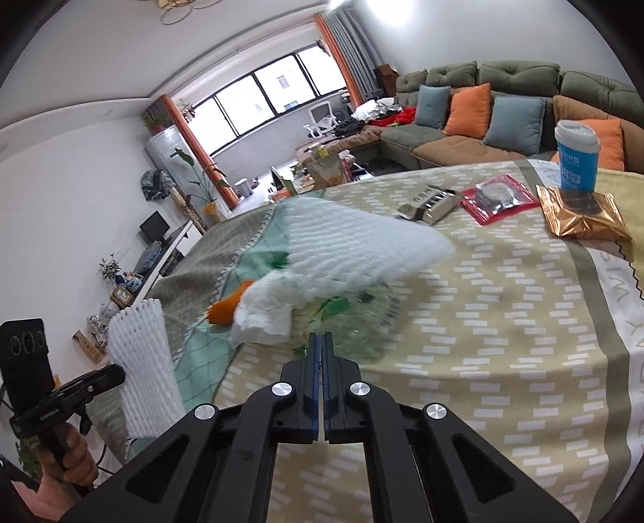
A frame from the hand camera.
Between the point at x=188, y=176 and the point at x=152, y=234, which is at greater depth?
the point at x=188, y=176

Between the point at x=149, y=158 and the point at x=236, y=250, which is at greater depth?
the point at x=149, y=158

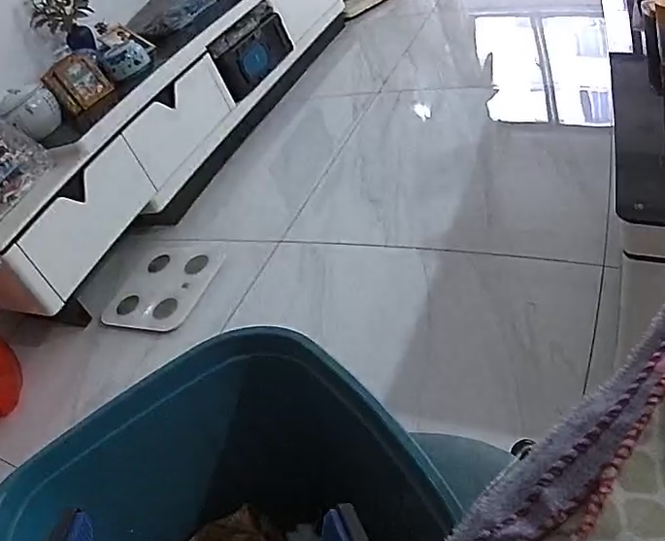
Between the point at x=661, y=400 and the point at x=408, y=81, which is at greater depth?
the point at x=408, y=81

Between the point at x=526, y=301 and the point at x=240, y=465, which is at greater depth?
the point at x=526, y=301

